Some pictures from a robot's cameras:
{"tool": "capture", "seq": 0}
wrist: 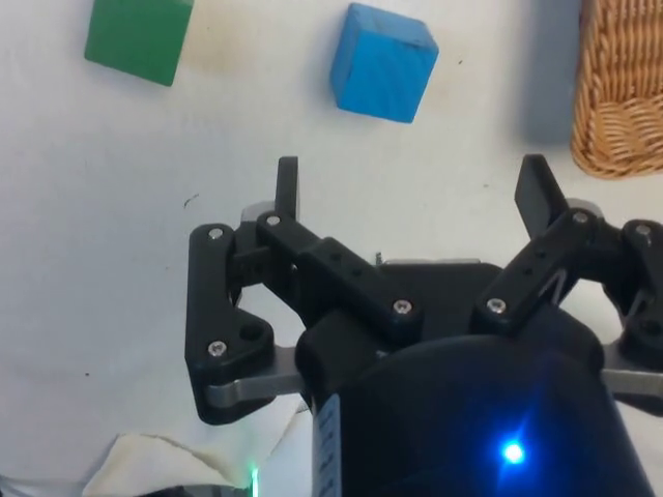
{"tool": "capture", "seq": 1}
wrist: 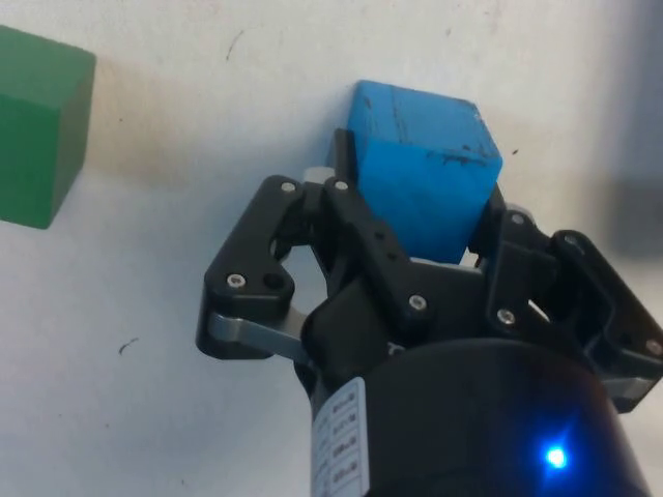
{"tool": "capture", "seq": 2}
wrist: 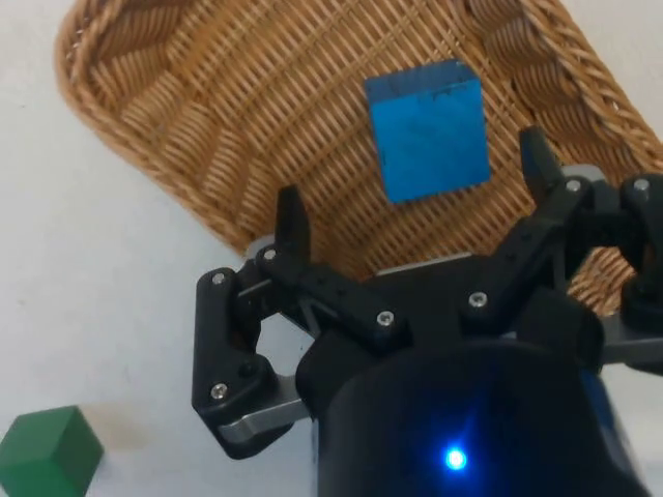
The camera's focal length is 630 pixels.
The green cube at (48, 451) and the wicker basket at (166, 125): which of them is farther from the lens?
The green cube.
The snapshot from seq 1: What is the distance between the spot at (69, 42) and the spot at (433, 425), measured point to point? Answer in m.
About 0.202 m.
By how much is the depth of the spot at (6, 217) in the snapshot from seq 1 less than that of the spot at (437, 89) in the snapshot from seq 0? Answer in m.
0.213 m.
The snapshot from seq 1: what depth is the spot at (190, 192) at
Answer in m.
About 0.276 m.
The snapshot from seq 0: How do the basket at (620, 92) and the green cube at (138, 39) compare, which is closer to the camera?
The green cube.
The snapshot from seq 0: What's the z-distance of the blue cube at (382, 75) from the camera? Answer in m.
About 0.372 m.
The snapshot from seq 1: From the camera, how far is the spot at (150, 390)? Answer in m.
About 0.354 m.
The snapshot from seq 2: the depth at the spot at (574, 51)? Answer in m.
About 0.278 m.
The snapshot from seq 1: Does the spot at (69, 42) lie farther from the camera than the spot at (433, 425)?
Yes.
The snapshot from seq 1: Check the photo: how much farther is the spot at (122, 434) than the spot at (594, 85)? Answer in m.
About 0.122 m.
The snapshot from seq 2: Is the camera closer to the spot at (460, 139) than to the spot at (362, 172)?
Yes.
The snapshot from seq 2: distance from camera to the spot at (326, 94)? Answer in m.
About 0.335 m.
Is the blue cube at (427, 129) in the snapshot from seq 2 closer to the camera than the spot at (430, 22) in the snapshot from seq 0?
Yes.
